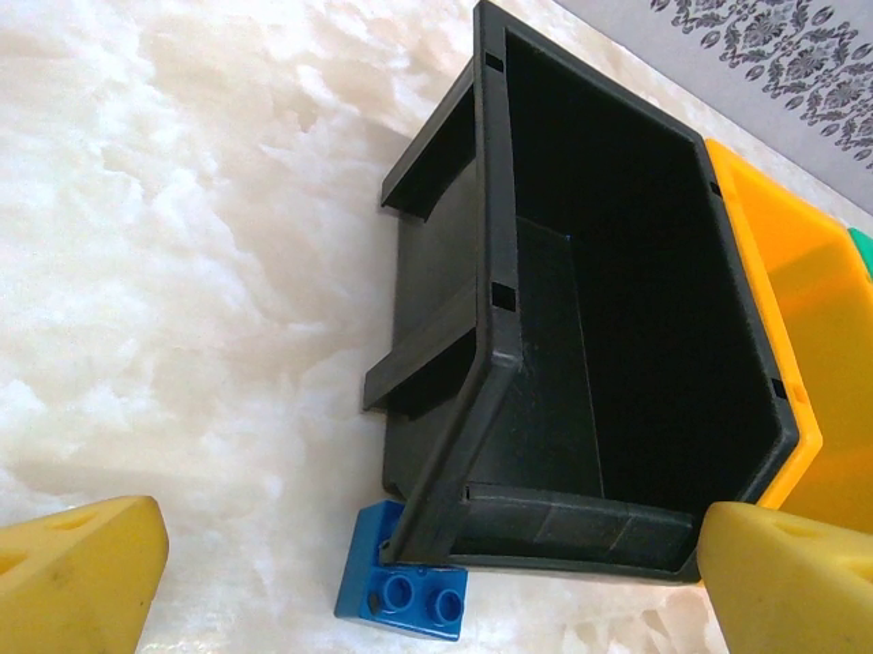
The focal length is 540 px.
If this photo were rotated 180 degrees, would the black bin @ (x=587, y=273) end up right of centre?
no
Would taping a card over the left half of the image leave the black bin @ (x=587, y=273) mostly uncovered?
yes
